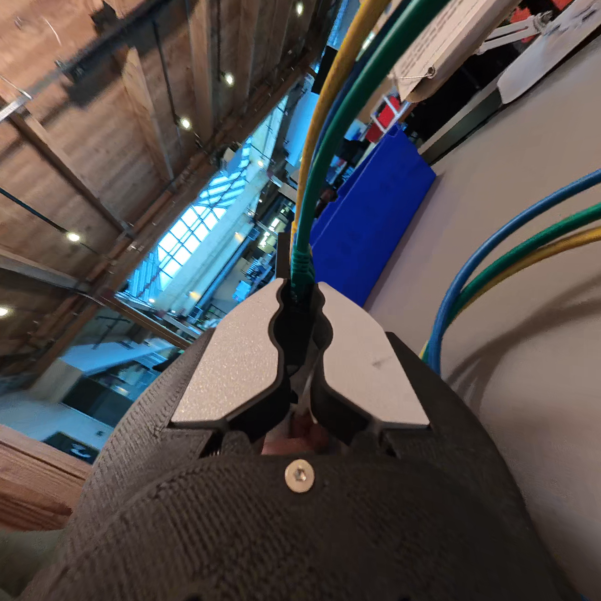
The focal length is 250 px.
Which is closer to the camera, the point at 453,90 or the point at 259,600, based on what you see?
the point at 259,600

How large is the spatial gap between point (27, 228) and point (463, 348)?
182.16 inches

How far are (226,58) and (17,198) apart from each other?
3.938 m

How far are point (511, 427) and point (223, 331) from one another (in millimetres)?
138

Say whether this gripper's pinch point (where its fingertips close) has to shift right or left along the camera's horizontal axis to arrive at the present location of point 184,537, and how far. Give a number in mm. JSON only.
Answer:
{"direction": "left", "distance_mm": 20}

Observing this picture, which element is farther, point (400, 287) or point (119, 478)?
point (400, 287)

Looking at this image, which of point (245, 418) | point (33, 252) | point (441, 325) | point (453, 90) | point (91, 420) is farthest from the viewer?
point (91, 420)

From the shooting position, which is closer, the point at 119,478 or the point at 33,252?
the point at 119,478

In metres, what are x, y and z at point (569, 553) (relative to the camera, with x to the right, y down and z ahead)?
(0.089, 0.084, 0.084)

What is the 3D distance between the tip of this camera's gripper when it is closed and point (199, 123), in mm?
6117

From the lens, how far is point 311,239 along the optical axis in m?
0.543

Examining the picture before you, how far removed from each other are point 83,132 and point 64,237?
156.0 centimetres

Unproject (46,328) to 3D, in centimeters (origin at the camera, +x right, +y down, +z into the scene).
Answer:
(-421.8, 46.5, 418.2)

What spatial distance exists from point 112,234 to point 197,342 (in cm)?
576.3

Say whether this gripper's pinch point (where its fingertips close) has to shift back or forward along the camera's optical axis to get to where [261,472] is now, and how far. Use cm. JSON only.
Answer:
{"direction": "back", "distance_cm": 9.4}

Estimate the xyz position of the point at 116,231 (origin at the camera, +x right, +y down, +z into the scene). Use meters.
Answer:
(-3.392, -1.277, 4.642)

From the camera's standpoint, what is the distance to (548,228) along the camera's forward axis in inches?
4.72

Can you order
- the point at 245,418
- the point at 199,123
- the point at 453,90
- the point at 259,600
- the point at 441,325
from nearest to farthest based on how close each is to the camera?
1. the point at 259,600
2. the point at 245,418
3. the point at 441,325
4. the point at 453,90
5. the point at 199,123

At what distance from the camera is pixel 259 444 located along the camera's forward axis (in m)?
0.177

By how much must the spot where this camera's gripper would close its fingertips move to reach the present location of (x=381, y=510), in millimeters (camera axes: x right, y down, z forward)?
(15, 46, -99)

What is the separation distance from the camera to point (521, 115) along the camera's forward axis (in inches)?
11.15

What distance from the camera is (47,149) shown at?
2.540m

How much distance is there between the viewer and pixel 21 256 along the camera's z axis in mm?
3227

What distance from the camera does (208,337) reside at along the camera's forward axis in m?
0.090

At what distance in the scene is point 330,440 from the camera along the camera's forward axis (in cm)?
20.7

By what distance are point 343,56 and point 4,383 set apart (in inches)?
227.32

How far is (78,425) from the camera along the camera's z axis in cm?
410.4
